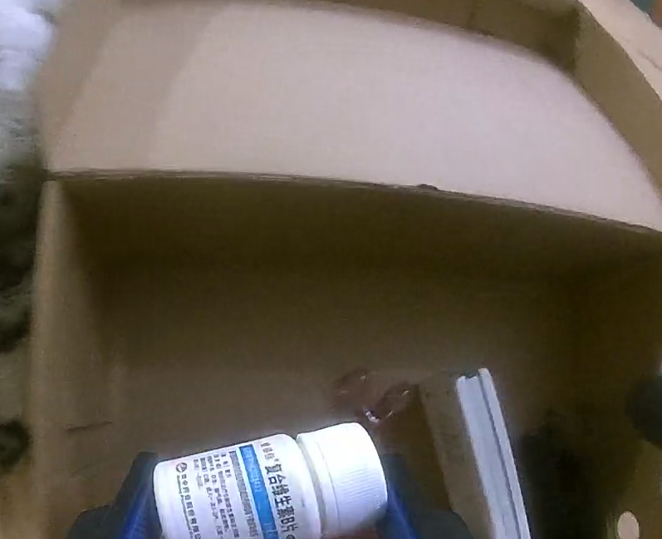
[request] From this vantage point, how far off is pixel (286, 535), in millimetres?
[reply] Maybe 91 mm.
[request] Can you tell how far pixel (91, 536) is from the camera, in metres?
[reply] 0.074 m.
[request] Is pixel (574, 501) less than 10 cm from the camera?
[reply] no
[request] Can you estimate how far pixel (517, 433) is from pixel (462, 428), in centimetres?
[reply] It comes to 6.8 cm.
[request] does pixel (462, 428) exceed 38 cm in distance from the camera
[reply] no
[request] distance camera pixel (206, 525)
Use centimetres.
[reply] About 8.8 cm.
